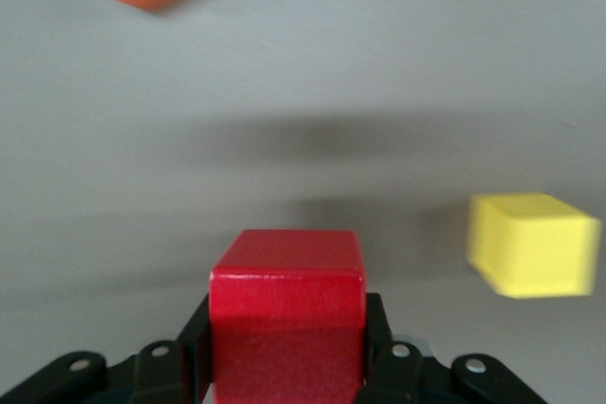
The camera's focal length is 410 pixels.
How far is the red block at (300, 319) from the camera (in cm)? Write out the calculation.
Physical size ≈ 5.2 cm
Edge pixels: (210, 319), (364, 319)
Apparent size = 364 - 210 = 154 px
Depth = focal length * physical size / apparent size = 410 * 5.2 / 154 = 13.8 cm
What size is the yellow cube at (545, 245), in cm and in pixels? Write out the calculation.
Physical size ≈ 9.5 cm
Edge pixels: (468, 245), (598, 245)
Apparent size = 598 - 468 = 130 px
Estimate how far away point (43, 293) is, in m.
0.274
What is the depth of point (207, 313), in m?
0.139
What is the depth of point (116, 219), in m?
0.264
